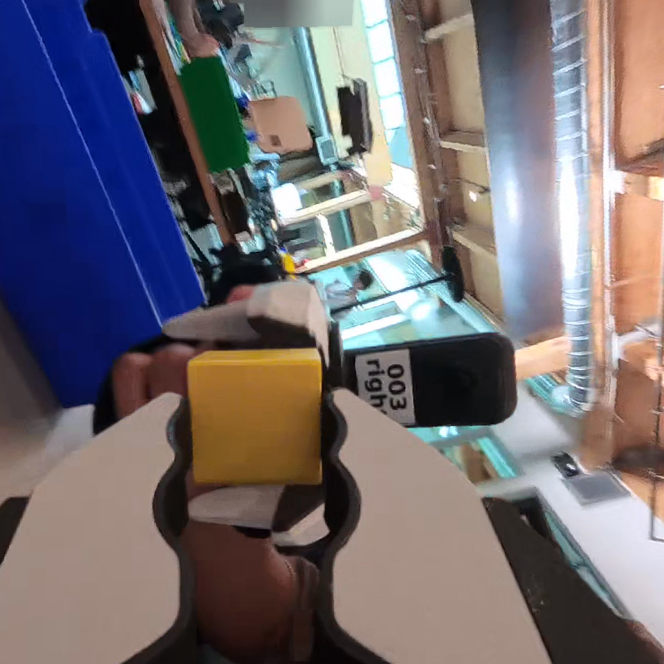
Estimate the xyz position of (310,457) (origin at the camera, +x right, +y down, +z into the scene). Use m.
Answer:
(-0.006, 0.031, 0.128)

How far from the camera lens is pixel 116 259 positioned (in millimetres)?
370

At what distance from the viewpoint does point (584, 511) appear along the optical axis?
477.7cm

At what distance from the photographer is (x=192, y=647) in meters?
0.07

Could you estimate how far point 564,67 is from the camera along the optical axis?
377.9 cm

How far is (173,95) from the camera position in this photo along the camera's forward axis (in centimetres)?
161.6

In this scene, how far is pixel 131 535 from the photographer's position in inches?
3.05

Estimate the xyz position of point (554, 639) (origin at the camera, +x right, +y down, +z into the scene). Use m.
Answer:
(0.028, 0.039, 0.068)

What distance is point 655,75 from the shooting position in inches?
163.60

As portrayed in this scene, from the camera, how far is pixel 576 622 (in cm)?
7.1

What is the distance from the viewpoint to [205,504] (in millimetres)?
204

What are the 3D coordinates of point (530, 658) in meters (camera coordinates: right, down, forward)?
(0.024, 0.040, 0.065)
